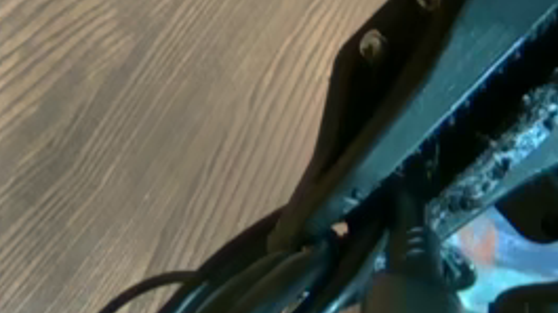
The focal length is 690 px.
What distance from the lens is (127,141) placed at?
0.415 metres

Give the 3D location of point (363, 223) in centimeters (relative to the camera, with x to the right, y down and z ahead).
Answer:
(1.4, 1.2, 12.3)

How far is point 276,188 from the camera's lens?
0.522 metres

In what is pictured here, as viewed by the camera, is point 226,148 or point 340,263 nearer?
point 340,263

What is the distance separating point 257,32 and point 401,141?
44.6 centimetres

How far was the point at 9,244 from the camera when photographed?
331mm

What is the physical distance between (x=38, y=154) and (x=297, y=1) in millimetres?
324

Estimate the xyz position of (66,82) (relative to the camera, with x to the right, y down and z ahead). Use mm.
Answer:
(-124, -44, 389)

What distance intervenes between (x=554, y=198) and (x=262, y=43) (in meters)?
0.399

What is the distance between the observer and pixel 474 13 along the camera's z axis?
12.7 centimetres

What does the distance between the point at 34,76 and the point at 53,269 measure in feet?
0.363

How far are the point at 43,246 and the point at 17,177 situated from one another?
39mm

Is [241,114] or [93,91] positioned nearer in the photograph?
[93,91]

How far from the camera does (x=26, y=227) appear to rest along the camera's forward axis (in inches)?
13.46

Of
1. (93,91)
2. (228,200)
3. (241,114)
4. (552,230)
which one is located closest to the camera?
(552,230)

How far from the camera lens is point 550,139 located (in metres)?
0.129

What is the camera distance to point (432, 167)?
12.8 centimetres

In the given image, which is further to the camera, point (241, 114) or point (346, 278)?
point (241, 114)

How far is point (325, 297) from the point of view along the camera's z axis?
0.380 feet

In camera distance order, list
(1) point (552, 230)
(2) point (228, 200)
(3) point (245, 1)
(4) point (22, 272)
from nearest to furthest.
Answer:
(1) point (552, 230) → (4) point (22, 272) → (2) point (228, 200) → (3) point (245, 1)

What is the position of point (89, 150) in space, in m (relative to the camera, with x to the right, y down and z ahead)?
(-0.110, -0.004, 0.389)

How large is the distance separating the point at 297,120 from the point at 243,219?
11.8cm

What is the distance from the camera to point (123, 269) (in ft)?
1.265
